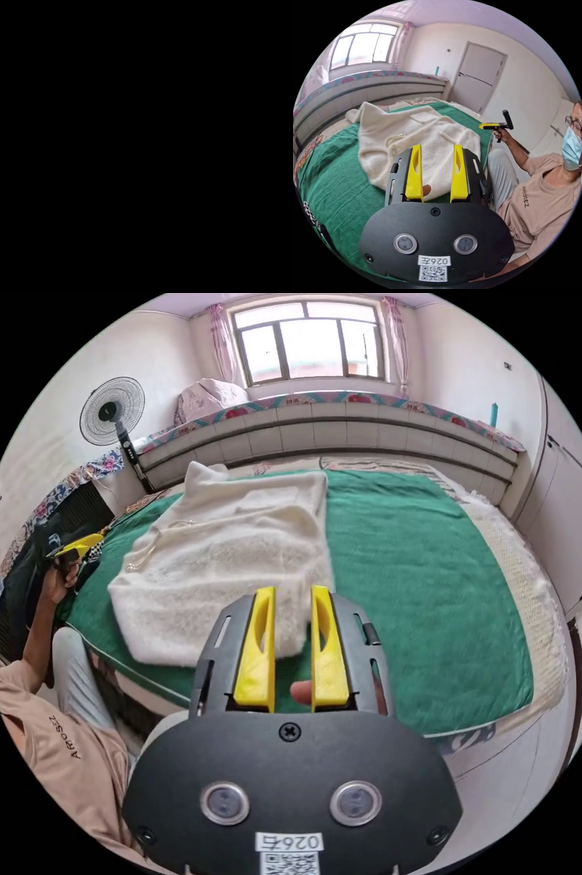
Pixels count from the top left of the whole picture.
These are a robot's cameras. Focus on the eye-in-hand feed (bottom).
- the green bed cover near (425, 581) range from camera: 12.0 inches
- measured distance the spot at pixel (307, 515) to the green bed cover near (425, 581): 11.8 inches
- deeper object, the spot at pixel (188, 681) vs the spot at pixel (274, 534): the spot at pixel (274, 534)
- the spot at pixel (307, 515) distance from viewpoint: 16.6 inches
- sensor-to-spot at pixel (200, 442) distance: 45.4 inches
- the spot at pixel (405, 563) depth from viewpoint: 13.4 inches
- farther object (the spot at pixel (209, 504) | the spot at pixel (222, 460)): the spot at pixel (222, 460)
